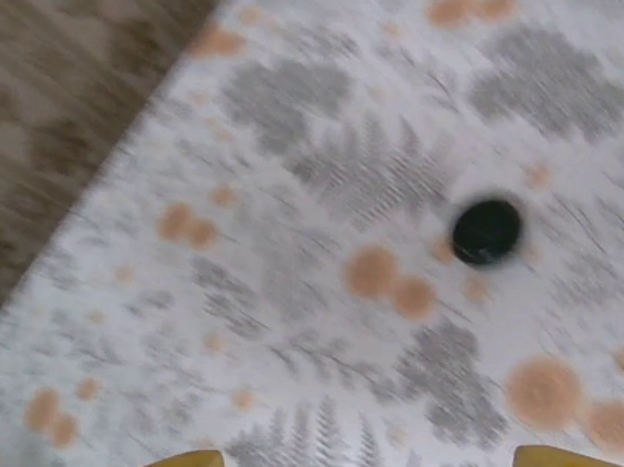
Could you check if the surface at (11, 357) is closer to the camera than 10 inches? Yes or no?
No.
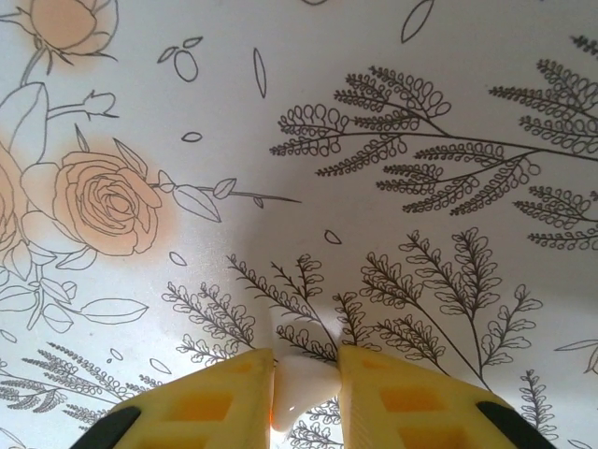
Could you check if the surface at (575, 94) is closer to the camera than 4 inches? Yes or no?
Yes.
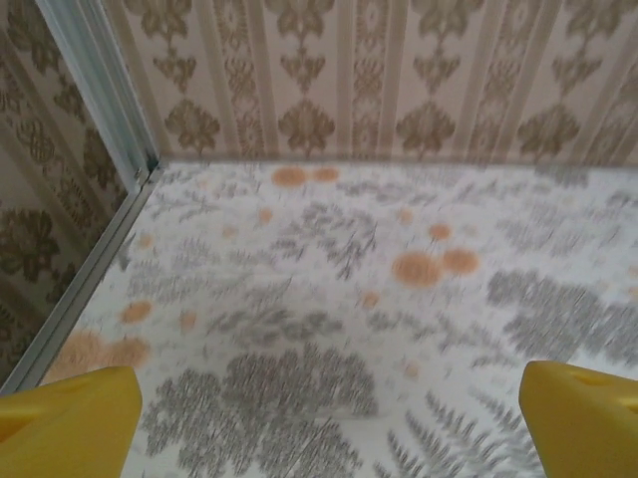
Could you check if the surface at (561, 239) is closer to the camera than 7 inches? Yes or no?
No.
